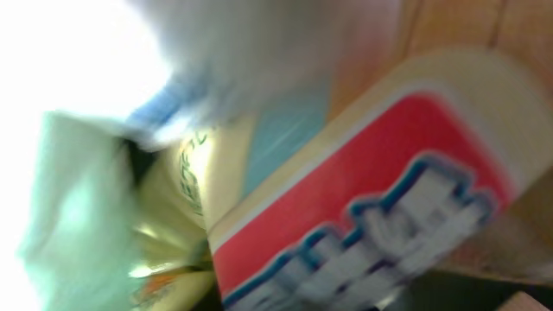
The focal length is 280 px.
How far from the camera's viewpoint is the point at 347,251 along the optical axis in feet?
0.199

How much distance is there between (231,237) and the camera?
68mm

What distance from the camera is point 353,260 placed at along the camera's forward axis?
61 mm
